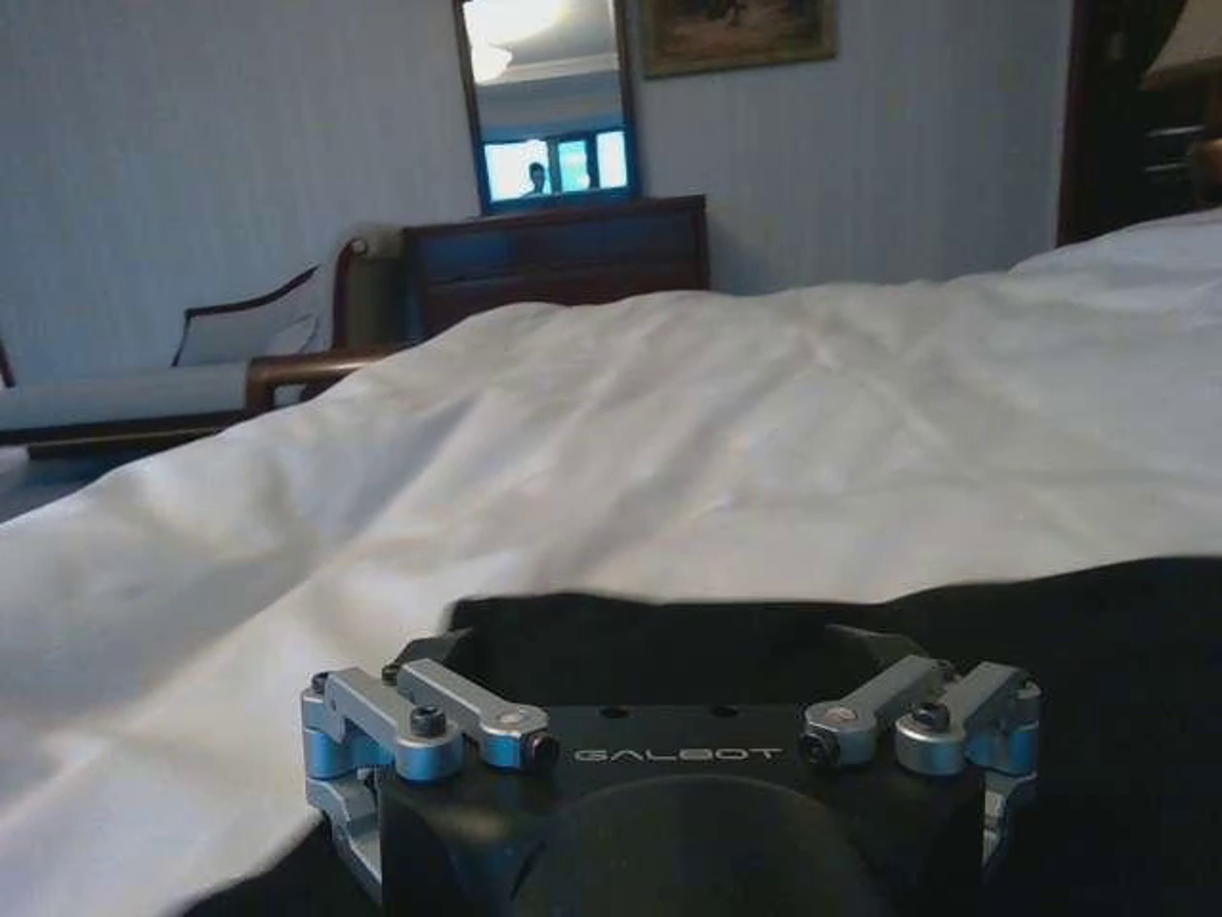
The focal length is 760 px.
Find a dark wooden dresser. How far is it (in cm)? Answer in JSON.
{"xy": [569, 256], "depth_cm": 285.9}
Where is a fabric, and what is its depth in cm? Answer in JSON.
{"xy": [846, 444], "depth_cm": 40.3}
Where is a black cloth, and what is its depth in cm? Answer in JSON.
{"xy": [1117, 644], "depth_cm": 20.7}
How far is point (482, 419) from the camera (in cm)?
54.8
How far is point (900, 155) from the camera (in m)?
3.201
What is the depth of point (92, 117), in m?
3.201
